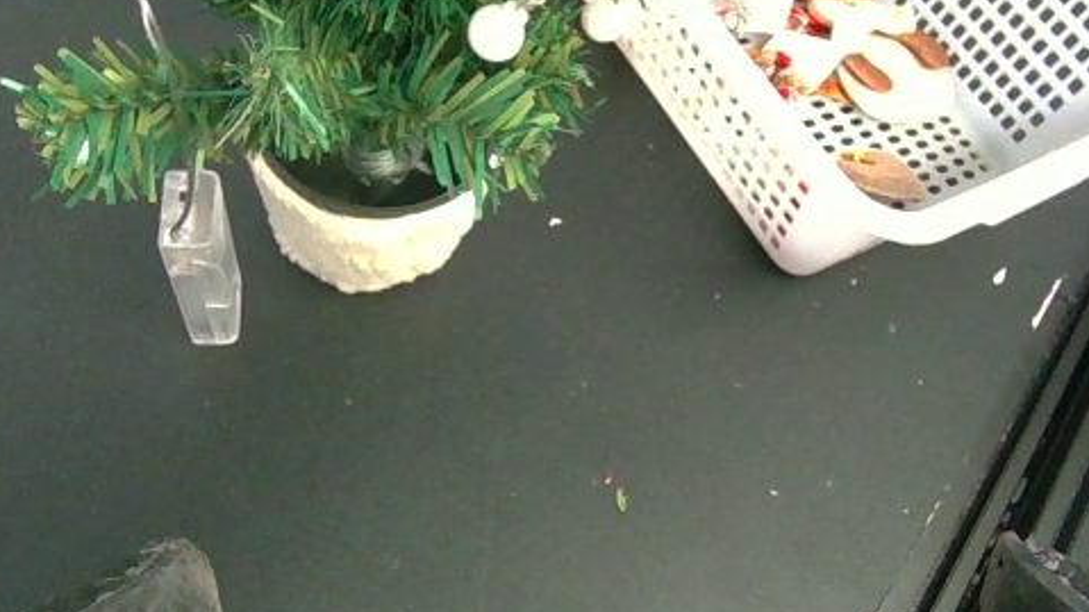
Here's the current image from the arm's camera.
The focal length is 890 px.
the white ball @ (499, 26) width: 0.016 meters
